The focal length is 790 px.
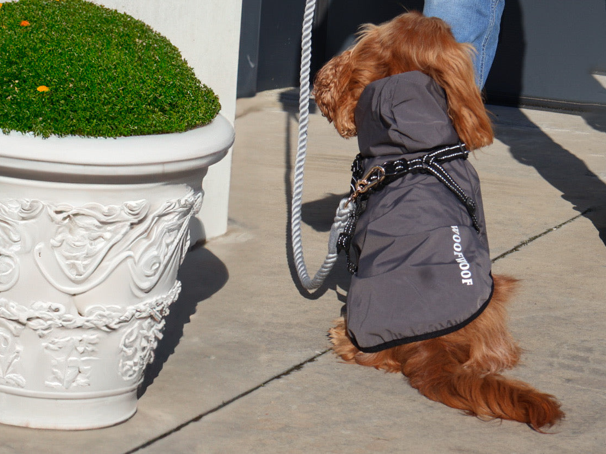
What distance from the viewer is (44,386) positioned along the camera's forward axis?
8.02 feet

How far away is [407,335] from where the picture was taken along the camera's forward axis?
114 inches

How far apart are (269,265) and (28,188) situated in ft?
6.77

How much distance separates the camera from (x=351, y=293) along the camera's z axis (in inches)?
119

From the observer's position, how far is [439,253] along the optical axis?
9.51 ft

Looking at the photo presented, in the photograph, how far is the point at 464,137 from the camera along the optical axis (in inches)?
125

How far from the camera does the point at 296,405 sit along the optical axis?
2775mm

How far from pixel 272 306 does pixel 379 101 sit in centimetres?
112

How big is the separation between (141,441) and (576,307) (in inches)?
91.6

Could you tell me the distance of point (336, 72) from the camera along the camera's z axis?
3.31 metres

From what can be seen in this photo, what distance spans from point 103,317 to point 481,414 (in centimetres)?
132

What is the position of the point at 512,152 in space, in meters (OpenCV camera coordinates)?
(2.01, -0.72, 7.53)

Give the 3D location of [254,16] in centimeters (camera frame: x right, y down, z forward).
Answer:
(-58, -248, 926)

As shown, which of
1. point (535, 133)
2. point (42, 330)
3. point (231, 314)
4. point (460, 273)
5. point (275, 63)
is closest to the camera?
point (42, 330)

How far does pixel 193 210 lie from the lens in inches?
101

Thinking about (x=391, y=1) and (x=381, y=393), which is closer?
(x=381, y=393)

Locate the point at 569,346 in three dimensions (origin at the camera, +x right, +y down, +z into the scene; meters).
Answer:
(1.15, 0.52, 3.40)

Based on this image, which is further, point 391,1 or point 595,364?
point 391,1

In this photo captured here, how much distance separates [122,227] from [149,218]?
88 millimetres

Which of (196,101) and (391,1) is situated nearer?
(196,101)

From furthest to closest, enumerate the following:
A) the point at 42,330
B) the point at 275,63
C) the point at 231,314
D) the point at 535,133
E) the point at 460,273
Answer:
the point at 275,63 > the point at 535,133 > the point at 231,314 > the point at 460,273 > the point at 42,330

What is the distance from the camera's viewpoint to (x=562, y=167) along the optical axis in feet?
23.0

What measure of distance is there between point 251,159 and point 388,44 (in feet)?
11.4
